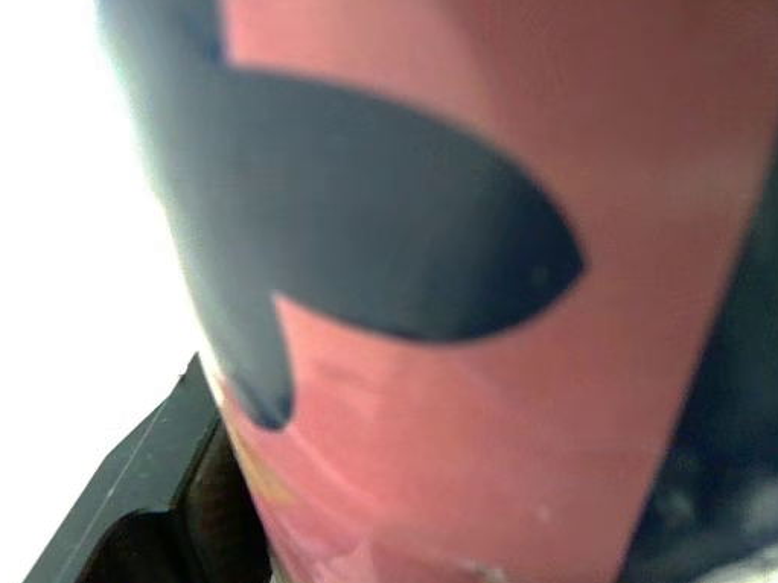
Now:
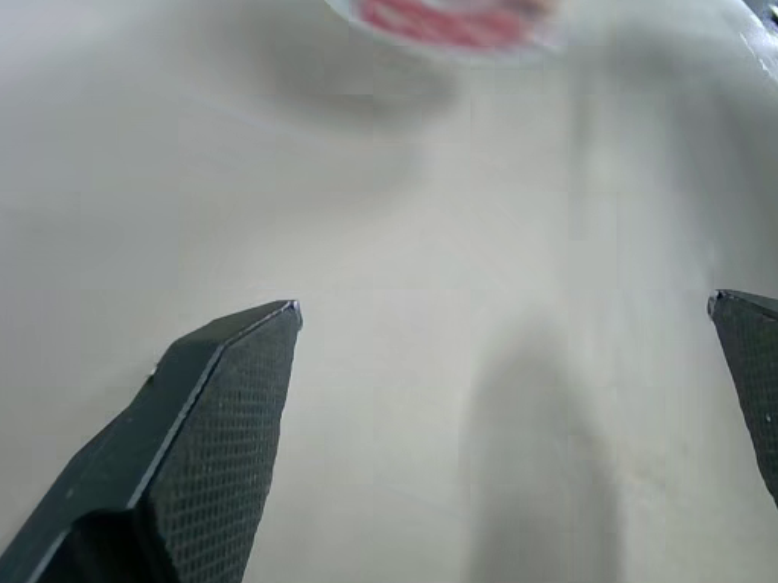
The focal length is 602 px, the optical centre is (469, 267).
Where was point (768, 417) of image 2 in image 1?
on the gripper
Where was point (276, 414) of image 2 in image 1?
on the gripper
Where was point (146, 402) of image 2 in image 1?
on the gripper
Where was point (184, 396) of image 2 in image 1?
on the gripper
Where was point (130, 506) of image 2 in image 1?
on the gripper
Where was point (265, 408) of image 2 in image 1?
on the gripper
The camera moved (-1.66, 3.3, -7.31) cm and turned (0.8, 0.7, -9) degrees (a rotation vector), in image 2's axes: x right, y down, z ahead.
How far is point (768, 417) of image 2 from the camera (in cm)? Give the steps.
Same point in image 1: it moves with the camera, so can't triangulate
Depth: about 8.5 cm
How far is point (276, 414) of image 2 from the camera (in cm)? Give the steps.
Same point in image 1: it moves with the camera, so can't triangulate
Depth: about 9.1 cm
